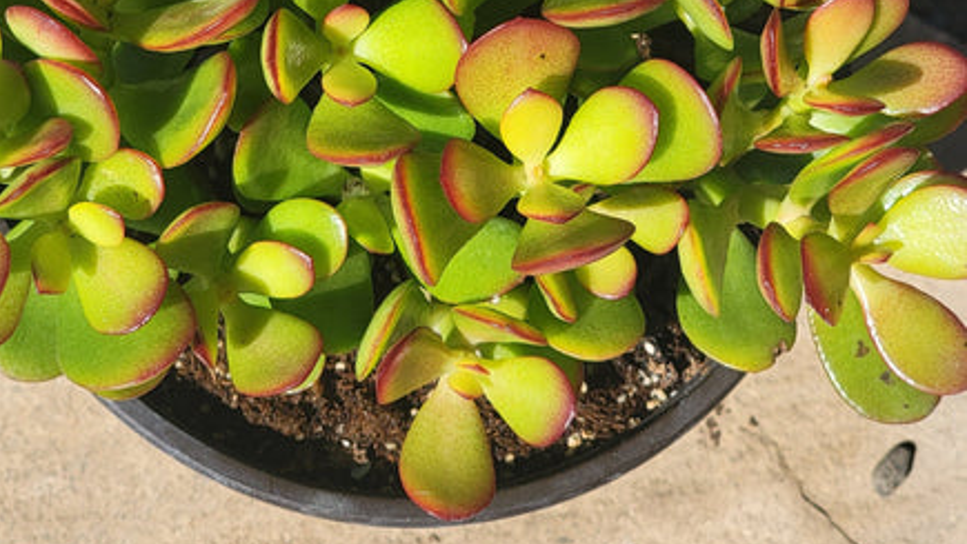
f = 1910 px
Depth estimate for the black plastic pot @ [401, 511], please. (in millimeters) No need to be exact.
476

